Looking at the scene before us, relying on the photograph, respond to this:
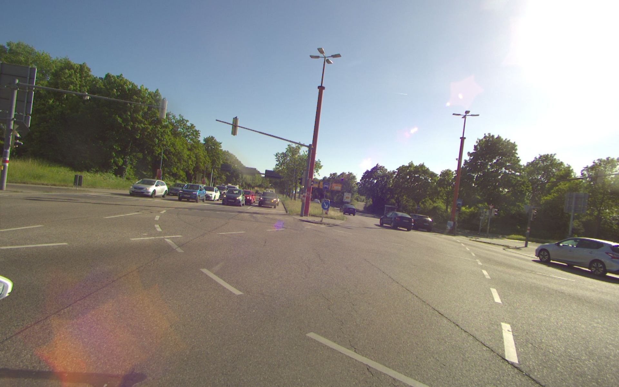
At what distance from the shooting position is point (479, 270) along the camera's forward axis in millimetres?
10063

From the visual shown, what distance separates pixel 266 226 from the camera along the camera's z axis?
581 inches

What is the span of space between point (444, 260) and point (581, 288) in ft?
12.4

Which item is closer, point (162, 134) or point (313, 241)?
point (313, 241)

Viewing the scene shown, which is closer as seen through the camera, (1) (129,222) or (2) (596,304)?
(2) (596,304)

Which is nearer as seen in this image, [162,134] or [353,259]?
[353,259]

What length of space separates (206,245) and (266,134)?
50.7 feet

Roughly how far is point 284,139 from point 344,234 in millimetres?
10271

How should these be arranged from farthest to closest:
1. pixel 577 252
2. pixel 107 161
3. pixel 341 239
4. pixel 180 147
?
pixel 180 147, pixel 107 161, pixel 577 252, pixel 341 239

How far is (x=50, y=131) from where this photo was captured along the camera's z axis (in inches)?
1306

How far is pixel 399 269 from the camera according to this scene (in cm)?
820

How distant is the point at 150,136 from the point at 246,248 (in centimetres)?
3942

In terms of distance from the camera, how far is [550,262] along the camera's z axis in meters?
16.0

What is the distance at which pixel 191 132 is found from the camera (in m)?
66.1

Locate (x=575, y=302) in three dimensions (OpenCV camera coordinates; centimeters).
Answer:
(598, 219, 720)

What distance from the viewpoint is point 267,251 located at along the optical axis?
835 cm

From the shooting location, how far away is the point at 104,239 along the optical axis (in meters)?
7.36

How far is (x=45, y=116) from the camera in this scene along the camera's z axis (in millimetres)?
34350

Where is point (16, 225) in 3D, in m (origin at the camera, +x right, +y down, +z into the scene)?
(-7.33, 0.56, 7.91)

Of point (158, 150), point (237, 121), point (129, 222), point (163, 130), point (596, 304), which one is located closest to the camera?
point (596, 304)

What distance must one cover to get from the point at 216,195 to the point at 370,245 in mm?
24224

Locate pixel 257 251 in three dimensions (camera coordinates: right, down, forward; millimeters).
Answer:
(-1377, 1221, 8263)

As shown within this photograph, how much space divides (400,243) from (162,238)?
11.0m
